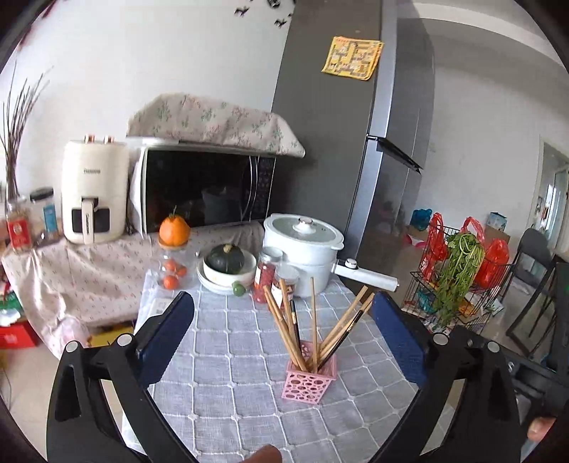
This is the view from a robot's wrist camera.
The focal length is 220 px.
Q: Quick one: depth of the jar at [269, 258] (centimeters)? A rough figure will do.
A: 53
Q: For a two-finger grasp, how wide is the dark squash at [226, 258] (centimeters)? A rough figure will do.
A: 10
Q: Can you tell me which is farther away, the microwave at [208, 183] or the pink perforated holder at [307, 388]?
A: microwave
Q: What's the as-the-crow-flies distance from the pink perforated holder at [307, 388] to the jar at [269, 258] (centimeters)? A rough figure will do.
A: 31
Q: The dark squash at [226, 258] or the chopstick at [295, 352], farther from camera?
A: dark squash
